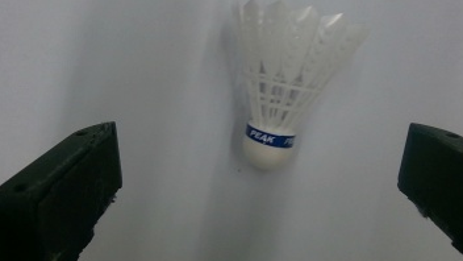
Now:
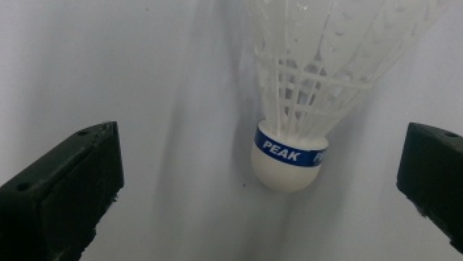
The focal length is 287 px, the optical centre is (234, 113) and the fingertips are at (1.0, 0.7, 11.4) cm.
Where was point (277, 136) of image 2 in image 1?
[259, 126]
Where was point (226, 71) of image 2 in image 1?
[227, 87]
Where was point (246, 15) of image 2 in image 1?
[239, 49]
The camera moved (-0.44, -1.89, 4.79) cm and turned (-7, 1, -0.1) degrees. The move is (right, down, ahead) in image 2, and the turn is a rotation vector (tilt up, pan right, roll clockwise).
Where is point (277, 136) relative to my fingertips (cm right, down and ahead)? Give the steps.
In image 1: (259, 126)
Lens distortion: small
Corrected for the turn = (259, 126) rotated by (7, -1, 0.1) degrees = (254, 91)
Parallax in y = 91 − 136 = -45 px
Pixels from centre = 91 − 113 = -22 px
Depth = (focal length × move down − pixels from centre × move ahead) ÷ parallax = (287 × (-1.89) − (-22) × 4.79) ÷ (-45) = (-542.43 − (-105.38)) ÷ (-45) = -437.05 ÷ (-45) = 9.7 cm
Right of the camera = (x − centre x) × depth ÷ focal length = (277 − 234) × 9.7 ÷ 287 = 1.5 cm
Down from the camera = (y − centre y) × depth ÷ focal length = (136 − 113) × 9.7 ÷ 287 = 0.8 cm
From the fingertips = (right, down, depth) − fingertips = (1.5, 0.8, 9.7) − (1.0, 0.7, 11.4) = (0.5, 0.1, -1.7) cm
Between the fingers? yes
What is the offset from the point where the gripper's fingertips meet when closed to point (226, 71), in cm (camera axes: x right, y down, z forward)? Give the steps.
In image 1: (227, 87)
Lens distortion: small
Corrected for the turn = (227, 87) rotated by (7, -1, 0.1) degrees = (222, 51)
Parallax in y = 51 − 71 = -20 px
Pixels from centre = 51 − 113 = -62 px
Depth = (focal length × move down − pixels from centre × move ahead) ÷ parallax = (287 × (-1.89) − (-62) × 4.79) ÷ (-20) = (-542.43 − (-296.98)) ÷ (-20) = -245.45 ÷ (-20) = 12.3 cm
Right of the camera = (x − centre x) × depth ÷ focal length = (226 − 234) × 12.3 ÷ 287 = -0.3 cm
Down from the camera = (y − centre y) × depth ÷ focal length = (71 − 113) × 12.3 ÷ 287 = -1.8 cm
From the fingertips = (right, down, depth) − fingertips = (-0.3, -1.8, 12.3) − (1.0, 0.7, 11.4) = (-1.3, -2.5, 0.9) cm
Between the fingers? no
